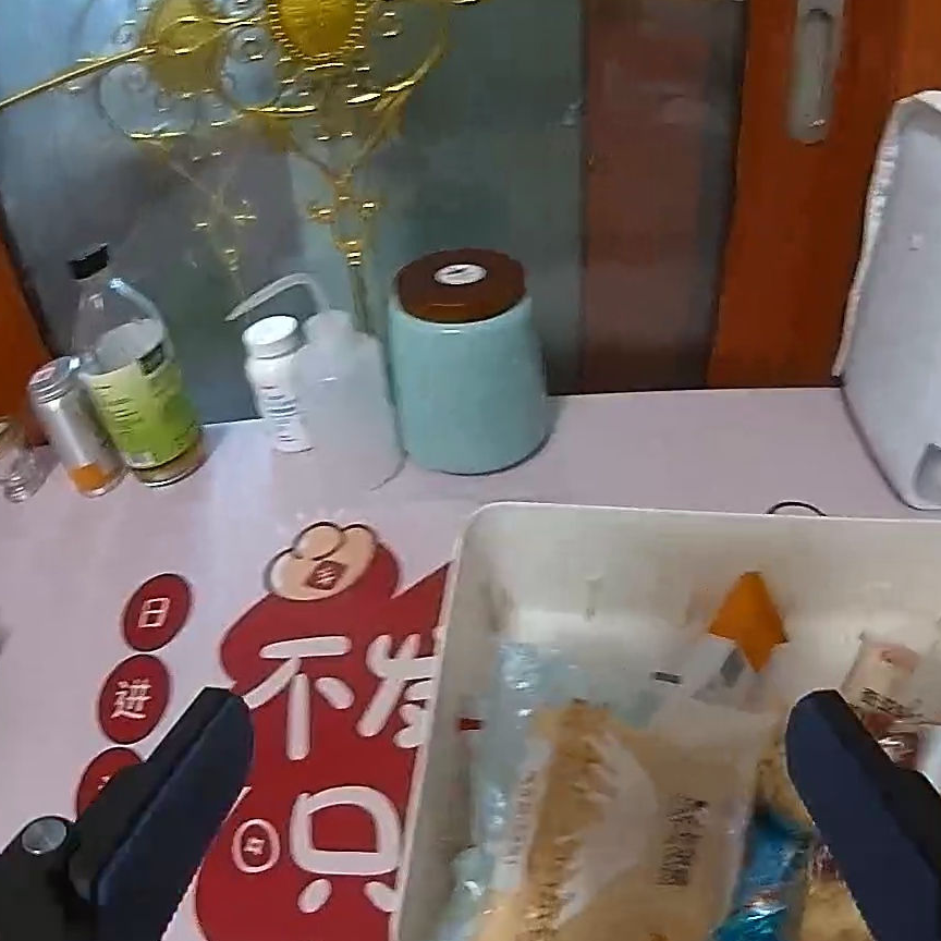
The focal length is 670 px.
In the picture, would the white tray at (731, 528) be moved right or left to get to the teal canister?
left
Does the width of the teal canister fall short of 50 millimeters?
no
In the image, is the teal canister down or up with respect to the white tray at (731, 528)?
up
